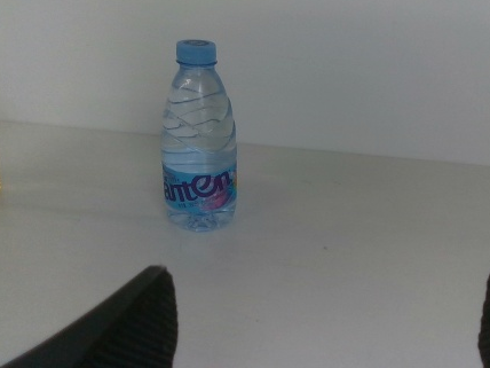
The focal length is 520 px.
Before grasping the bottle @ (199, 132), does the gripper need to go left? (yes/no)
Yes.
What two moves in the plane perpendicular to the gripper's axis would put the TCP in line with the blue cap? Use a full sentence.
Lining the jaws up with the blue cap requires a translation of 0.100 meters left and 0.008 meters up.
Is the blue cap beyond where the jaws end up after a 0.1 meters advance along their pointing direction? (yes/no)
Yes.
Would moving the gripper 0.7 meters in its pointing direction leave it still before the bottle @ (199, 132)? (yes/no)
No.
